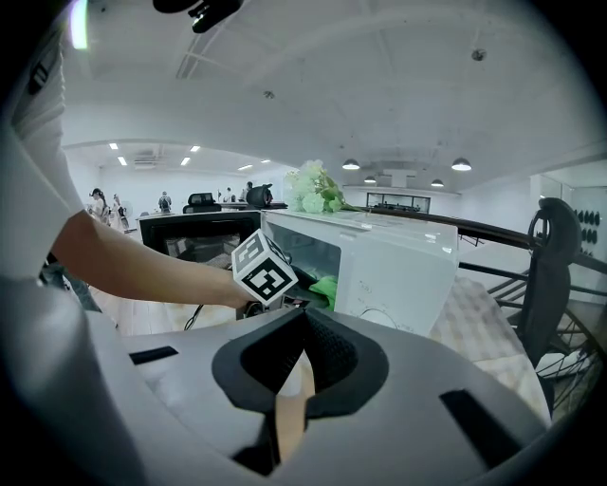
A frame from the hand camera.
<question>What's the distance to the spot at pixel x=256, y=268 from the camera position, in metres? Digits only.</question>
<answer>0.183</answer>
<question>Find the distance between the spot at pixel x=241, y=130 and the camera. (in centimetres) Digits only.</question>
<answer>274.7</answer>
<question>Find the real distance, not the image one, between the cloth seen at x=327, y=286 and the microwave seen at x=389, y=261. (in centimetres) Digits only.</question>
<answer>19.9</answer>
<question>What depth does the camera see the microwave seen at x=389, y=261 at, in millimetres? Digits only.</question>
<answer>106</answer>
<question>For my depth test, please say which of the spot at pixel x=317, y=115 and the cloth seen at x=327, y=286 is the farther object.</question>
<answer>spot at pixel x=317, y=115</answer>
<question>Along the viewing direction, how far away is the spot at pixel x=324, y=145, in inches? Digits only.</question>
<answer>183.3</answer>
